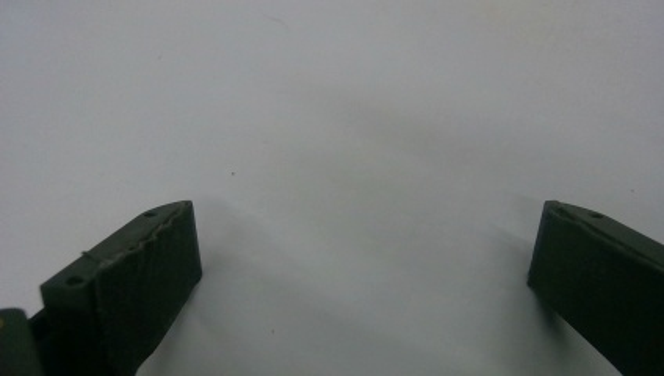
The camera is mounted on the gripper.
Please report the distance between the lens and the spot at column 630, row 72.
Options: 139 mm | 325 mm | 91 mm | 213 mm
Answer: 139 mm
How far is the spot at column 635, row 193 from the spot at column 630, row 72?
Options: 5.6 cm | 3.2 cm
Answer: 5.6 cm
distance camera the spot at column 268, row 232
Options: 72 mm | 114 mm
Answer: 114 mm
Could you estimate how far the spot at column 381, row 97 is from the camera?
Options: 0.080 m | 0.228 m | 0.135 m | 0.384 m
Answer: 0.135 m
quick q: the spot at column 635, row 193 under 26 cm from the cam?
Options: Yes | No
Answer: Yes
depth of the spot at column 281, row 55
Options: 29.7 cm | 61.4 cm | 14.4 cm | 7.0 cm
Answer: 14.4 cm
